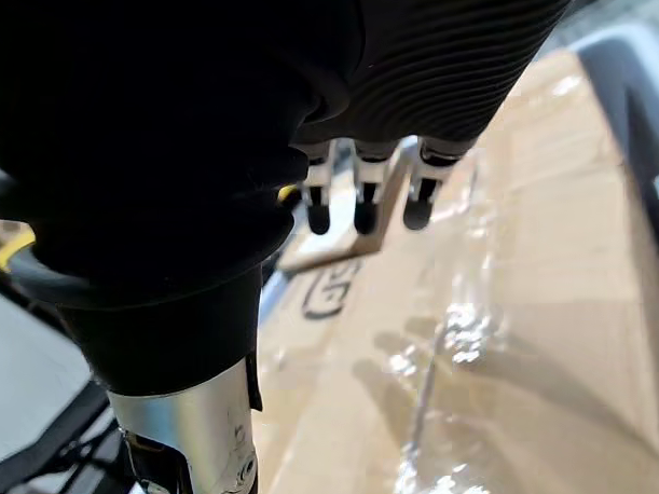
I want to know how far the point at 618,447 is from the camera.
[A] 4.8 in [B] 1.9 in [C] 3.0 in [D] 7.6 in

[A] 4.8 in

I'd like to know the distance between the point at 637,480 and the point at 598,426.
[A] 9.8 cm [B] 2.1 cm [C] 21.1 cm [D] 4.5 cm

[B] 2.1 cm

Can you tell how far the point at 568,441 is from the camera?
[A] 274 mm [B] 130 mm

[B] 130 mm

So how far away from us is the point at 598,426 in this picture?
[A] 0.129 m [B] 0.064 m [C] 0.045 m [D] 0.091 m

[A] 0.129 m

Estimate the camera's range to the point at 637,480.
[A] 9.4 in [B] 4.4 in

[B] 4.4 in

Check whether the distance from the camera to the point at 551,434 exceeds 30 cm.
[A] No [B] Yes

[A] No

